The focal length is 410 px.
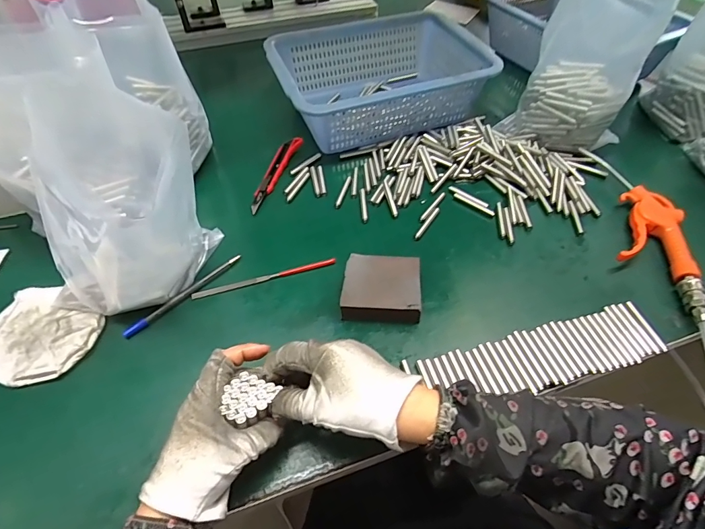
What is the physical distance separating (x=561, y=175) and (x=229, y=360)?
0.48 metres

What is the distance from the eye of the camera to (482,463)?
0.24 m

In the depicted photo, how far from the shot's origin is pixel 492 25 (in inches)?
30.92

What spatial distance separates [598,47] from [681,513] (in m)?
0.55

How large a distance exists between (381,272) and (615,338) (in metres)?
0.24

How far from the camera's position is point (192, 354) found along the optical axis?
1.343 ft

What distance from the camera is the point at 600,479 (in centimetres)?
23.5

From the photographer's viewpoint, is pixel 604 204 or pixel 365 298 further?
pixel 604 204

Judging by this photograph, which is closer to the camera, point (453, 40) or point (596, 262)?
point (596, 262)

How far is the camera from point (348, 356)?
0.29 meters

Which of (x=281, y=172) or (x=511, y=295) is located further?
(x=281, y=172)

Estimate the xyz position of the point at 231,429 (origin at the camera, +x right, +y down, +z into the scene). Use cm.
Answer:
(-8.9, 12.3, 30.0)

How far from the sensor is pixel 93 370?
39.7cm

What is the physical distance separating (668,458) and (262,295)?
1.198 feet

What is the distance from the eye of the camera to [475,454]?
0.24 meters

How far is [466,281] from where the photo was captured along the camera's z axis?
1.452 ft

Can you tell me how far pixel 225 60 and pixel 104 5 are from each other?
0.44 m

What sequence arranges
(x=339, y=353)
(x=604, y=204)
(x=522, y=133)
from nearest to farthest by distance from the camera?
1. (x=339, y=353)
2. (x=604, y=204)
3. (x=522, y=133)

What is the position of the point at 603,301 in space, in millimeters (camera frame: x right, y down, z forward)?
(266, 39, 418)

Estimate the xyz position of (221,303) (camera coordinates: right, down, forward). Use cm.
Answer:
(-14.1, 4.3, 44.3)

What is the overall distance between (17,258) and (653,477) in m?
0.66

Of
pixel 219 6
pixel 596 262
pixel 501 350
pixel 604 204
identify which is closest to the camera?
pixel 501 350

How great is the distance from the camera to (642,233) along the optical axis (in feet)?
1.51
